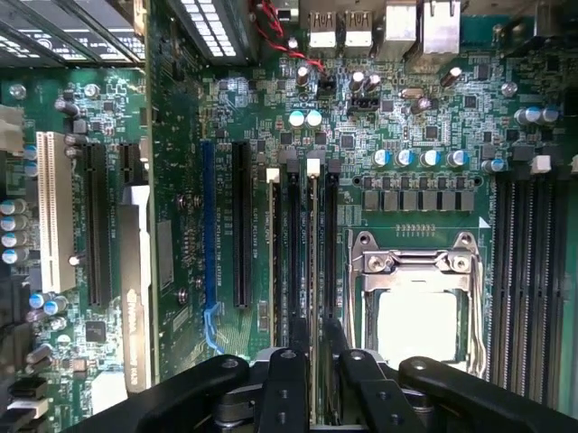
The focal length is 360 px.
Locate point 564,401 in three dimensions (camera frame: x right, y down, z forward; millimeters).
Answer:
(156, 102, 199)

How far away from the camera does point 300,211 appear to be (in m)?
0.20

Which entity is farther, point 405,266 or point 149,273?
point 405,266

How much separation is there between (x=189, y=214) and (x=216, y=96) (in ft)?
0.24

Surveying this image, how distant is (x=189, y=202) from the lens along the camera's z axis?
0.541ft

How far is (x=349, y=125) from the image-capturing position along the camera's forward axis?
0.637ft

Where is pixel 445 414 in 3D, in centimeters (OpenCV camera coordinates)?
(4.0, 5.0, 9.0)

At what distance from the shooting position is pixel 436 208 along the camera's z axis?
0.19m

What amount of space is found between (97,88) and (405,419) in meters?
0.21

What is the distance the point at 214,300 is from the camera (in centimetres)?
20.1

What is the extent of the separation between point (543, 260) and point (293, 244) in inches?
5.46

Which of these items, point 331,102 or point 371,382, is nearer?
point 371,382

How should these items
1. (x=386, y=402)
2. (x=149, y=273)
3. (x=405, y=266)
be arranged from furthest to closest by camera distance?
(x=405, y=266), (x=149, y=273), (x=386, y=402)

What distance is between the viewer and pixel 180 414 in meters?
0.08

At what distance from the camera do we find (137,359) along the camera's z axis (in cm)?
13.3

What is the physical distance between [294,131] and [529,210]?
0.445 feet

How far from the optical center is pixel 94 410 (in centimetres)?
19.7

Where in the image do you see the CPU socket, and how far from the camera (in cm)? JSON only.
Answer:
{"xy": [415, 299], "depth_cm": 19.3}
